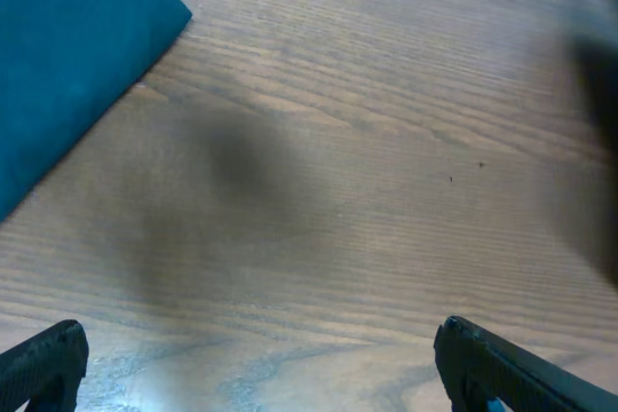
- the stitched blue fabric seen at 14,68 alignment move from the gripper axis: 16.7 cm to the left and 4.7 cm up
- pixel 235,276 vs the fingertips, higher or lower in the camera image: higher
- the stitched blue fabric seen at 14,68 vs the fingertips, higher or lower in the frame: higher
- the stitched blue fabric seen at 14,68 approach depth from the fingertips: 19.3 cm
